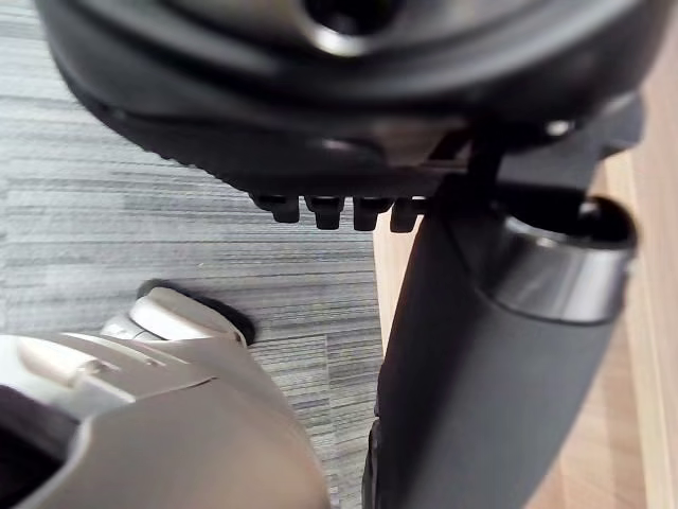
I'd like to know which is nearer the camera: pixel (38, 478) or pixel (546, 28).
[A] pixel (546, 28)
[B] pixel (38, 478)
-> [A]
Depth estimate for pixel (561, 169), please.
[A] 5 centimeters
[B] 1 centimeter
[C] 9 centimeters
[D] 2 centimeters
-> [A]
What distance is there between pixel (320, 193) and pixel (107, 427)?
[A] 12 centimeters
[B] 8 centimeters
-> [A]
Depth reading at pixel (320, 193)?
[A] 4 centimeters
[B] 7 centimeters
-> [B]
